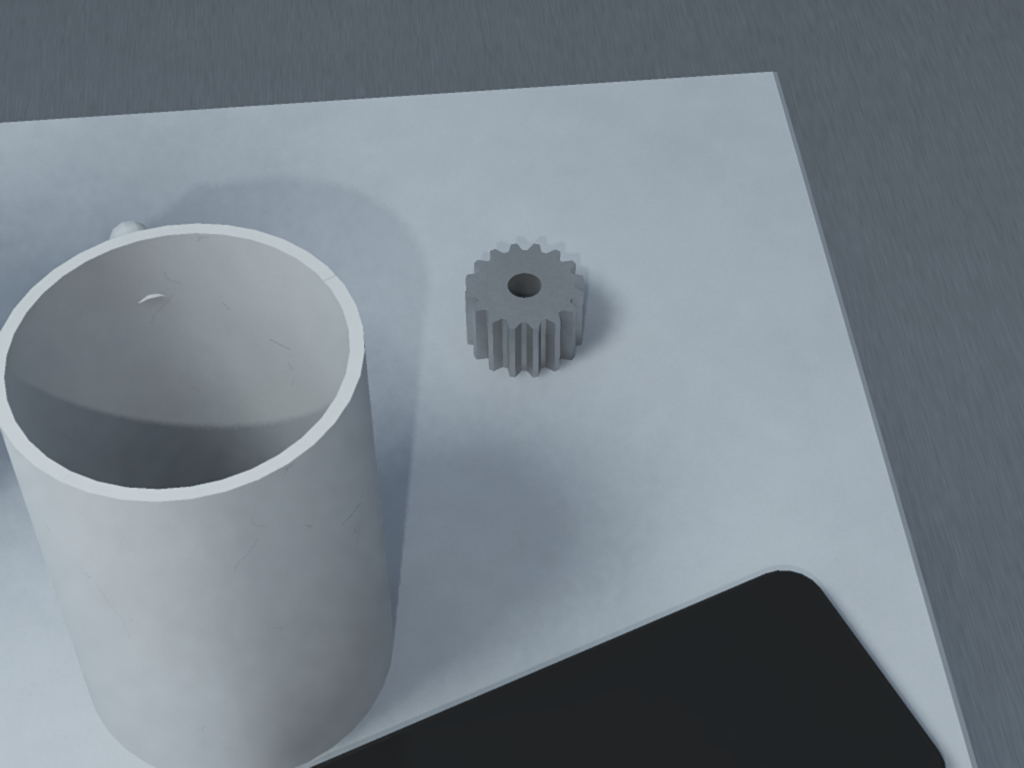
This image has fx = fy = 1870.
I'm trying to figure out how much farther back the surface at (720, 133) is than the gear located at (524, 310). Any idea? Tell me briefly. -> Just about 7.8 centimeters.
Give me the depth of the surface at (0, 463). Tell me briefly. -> Somewhere near 50.8 centimeters.
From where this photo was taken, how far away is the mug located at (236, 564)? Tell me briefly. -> Depth: 38.1 centimeters.
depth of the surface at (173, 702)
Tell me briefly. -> 41.8 centimeters.
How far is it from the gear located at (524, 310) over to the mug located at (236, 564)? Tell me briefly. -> Straight line: 15.9 centimeters.
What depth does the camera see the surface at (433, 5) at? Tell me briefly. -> About 179.5 centimeters from the camera.
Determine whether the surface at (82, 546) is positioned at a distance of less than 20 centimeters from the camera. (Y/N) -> N
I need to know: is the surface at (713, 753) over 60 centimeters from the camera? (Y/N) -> N
